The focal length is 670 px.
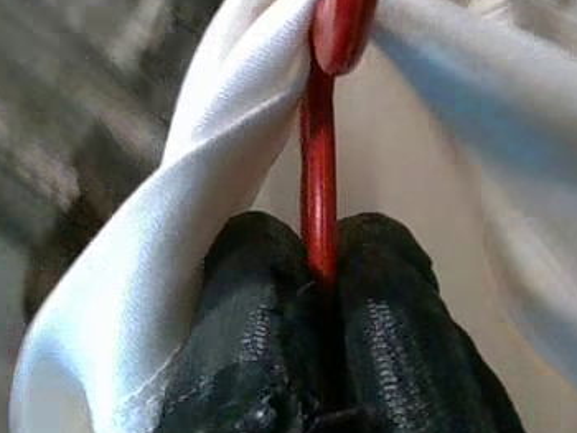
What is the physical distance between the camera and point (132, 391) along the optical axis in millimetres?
84

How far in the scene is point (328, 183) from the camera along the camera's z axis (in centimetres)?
8.3

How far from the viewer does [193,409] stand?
6.1 centimetres

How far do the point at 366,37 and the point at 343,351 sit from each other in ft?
0.11

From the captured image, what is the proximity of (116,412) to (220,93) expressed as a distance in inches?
1.67

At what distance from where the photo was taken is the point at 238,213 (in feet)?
0.29

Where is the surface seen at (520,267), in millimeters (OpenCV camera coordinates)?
(41, 9, 120)

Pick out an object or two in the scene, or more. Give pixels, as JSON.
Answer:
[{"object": "red hanger", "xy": [323, 93]}]

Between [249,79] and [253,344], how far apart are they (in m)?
0.04

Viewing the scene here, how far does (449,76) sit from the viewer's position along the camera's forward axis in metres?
0.09

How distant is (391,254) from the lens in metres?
0.08

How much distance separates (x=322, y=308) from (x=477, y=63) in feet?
0.14

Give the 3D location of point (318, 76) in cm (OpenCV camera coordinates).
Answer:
(0.4, -1.8, 8.6)

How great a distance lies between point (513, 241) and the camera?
11.8 centimetres

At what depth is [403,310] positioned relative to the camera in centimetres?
6.8
